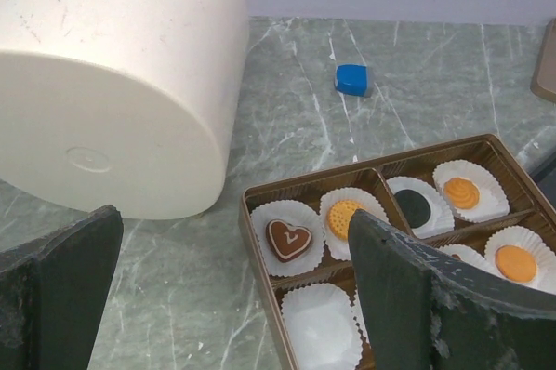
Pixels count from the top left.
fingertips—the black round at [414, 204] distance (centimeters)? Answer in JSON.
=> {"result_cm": 37.3}
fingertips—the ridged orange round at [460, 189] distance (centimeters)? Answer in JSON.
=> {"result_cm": 41.9}
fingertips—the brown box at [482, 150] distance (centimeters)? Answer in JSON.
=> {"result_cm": 44.2}
